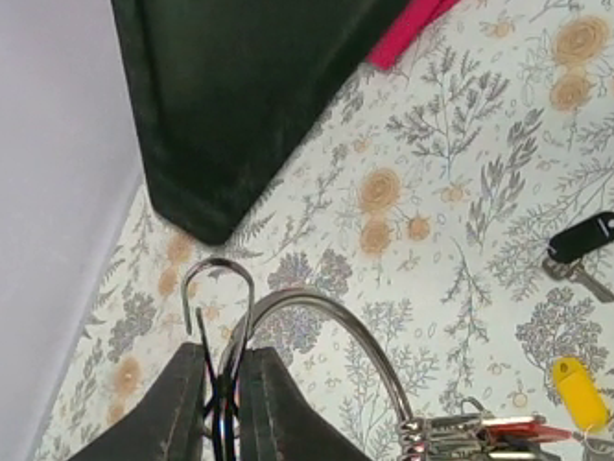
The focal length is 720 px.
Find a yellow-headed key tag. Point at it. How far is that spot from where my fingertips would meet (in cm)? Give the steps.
Where the fingertips would meet: pixel (218, 361), depth: about 14.9 cm
Yellow-headed key tag: pixel (587, 408), depth: about 43.0 cm
Forward = object depth - fingertip depth = 43.0 - 14.9 = 28.1 cm
Right of the fingertips: about 21.5 cm
Down from the fingertips: about 6.4 cm
Straight-line distance = sqrt(forward^2 + right^2 + down^2) = sqrt(28.1^2 + 21.5^2 + 6.4^2) = 36.0 cm
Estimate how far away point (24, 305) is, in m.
0.809
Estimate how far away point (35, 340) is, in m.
0.827
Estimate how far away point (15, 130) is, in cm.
76.3
